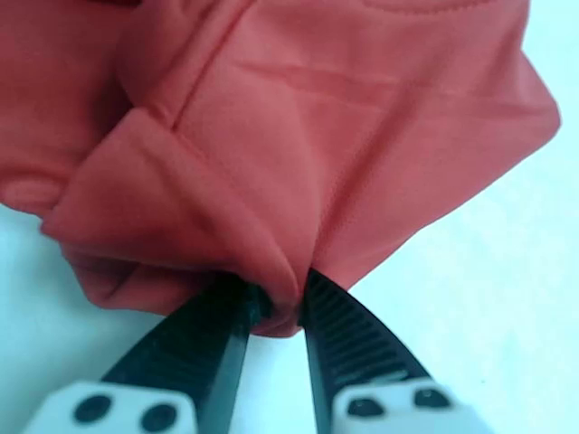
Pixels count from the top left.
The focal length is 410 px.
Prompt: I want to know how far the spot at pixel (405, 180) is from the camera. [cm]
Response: About 13.3 cm

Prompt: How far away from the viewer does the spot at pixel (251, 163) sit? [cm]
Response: About 12.0 cm

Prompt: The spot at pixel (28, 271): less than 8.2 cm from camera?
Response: No

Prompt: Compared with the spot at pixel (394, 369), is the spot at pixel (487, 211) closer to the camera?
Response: No

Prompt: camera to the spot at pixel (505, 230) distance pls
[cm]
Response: About 13.9 cm

